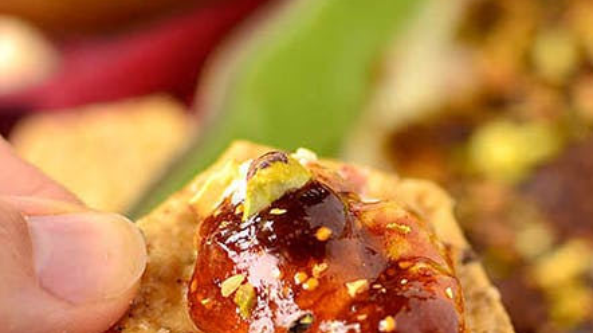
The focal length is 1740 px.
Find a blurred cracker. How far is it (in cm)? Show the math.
Pixel: (106, 147)
Endpoints: (20, 155), (191, 136)
Size in the image = sqrt((191 - 20)^2 + (155 - 136)^2) = 172 px
Actual size ≈ 3.0 cm
Distance from the camera = focal length * actual size / size in the image = 1740 * 3.0 / 172 = 30.3 cm
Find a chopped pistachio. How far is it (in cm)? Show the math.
Pixel: (511, 148)
Endpoints: (470, 156), (561, 140)
Size in the image = sqrt((561 - 470)^2 + (156 - 140)^2) = 92 px
Actual size ≈ 1.6 cm
Distance from the camera = focal length * actual size / size in the image = 1740 * 1.6 / 92 = 30.3 cm
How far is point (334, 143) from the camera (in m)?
0.302
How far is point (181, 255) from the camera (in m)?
0.205
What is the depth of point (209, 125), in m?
0.270
